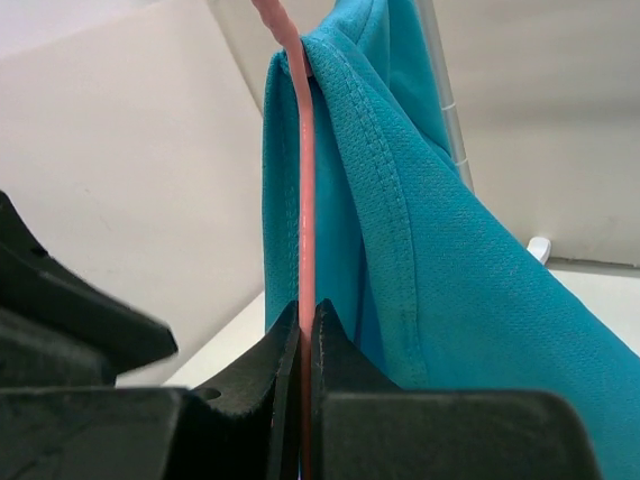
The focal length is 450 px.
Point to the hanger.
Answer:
[304, 206]

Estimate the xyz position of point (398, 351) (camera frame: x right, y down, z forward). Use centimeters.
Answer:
(2.5, 3.6, 14.2)

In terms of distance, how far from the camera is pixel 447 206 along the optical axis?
0.443 feet

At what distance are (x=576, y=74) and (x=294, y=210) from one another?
545 mm

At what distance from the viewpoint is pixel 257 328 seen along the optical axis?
2.784ft

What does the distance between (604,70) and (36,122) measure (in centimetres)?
77.8

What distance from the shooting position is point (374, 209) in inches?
5.38

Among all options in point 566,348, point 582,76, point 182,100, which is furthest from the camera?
point 182,100

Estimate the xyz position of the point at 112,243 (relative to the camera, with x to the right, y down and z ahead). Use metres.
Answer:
(-0.351, 0.007, 0.753)

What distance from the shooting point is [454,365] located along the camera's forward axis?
0.140 metres

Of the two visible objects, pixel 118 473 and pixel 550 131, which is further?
pixel 550 131

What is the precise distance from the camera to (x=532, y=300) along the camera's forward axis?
0.132m

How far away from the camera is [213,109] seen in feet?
2.880

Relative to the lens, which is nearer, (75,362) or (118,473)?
(118,473)

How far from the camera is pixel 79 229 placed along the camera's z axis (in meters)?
0.716

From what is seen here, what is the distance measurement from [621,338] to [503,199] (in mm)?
269

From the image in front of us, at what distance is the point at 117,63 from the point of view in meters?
0.749

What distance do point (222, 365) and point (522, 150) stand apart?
0.607 metres
